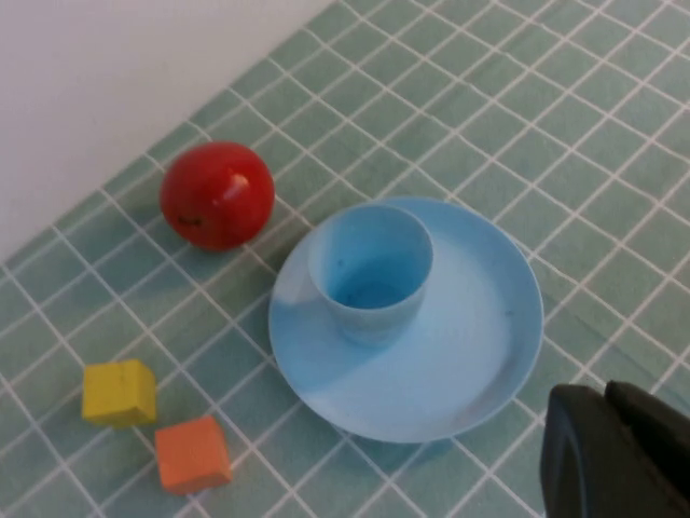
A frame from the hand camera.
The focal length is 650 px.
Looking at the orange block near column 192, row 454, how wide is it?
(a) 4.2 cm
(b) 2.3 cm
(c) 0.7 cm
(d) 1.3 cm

a

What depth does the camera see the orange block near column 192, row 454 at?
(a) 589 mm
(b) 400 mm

b

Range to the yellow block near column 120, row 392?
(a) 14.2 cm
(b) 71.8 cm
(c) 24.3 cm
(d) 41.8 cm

d

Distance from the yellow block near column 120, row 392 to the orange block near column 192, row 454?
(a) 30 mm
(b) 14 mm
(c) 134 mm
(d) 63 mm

d

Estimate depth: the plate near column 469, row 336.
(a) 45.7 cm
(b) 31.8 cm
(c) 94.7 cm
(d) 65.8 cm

a

